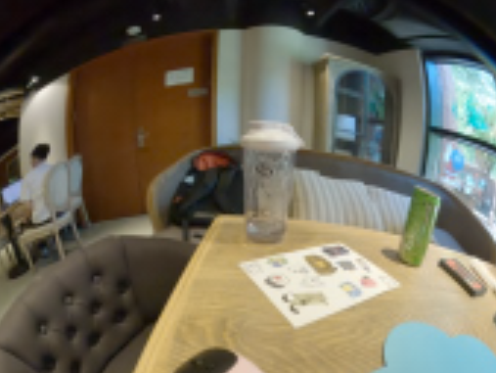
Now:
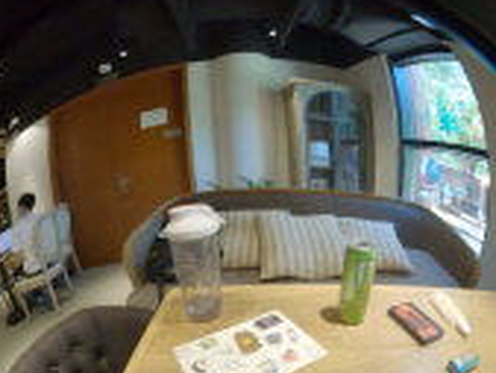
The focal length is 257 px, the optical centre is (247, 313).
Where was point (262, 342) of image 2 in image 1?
[336, 266]
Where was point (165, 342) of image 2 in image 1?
[226, 258]
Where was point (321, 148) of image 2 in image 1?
[348, 121]
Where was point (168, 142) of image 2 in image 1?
[192, 100]
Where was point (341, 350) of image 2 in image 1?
[410, 286]
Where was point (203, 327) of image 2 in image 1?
[267, 248]
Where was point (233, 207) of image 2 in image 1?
hidden
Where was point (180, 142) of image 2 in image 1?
[205, 101]
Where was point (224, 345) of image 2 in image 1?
[296, 265]
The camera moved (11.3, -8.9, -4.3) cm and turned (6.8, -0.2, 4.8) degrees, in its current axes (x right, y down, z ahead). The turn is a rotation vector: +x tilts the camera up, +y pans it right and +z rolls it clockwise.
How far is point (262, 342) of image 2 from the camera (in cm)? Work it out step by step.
Match in image 1: (336, 266)
Lens distortion: too large to triangulate
Depth ~ 44.1 cm
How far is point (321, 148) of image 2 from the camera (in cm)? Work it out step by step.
Match in image 1: (348, 121)
Lens distortion: too large to triangulate
Depth ~ 211.6 cm
